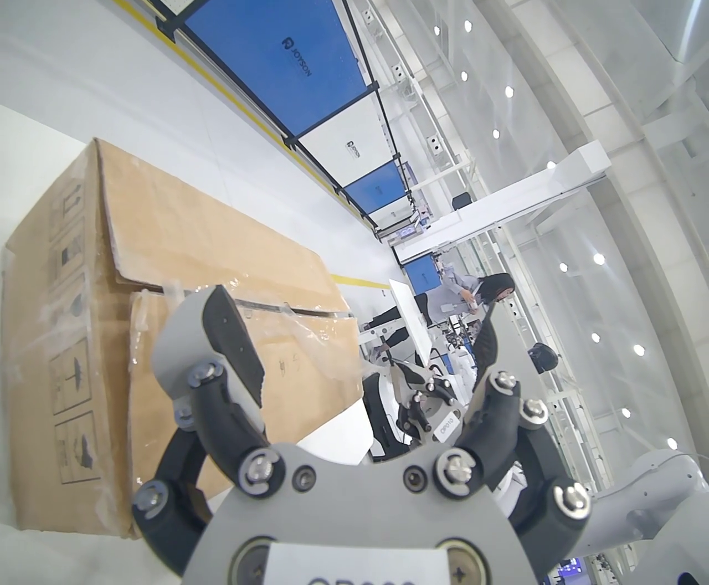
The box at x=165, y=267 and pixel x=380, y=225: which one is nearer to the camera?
The box at x=165, y=267
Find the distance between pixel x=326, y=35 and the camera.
2.03 m
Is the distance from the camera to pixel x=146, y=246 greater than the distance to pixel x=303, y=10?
No
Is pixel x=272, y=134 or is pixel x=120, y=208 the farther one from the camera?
Pixel x=272, y=134
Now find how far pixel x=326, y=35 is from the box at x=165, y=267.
2.79 m
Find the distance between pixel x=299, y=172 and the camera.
3.08 m
